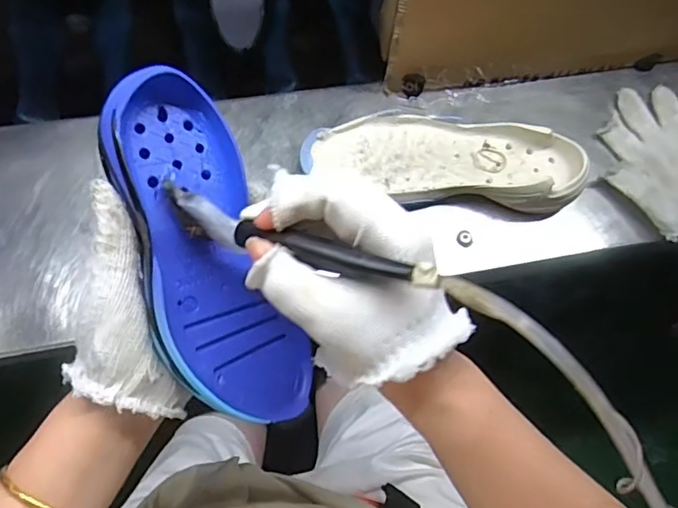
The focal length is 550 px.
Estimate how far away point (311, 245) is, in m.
0.273
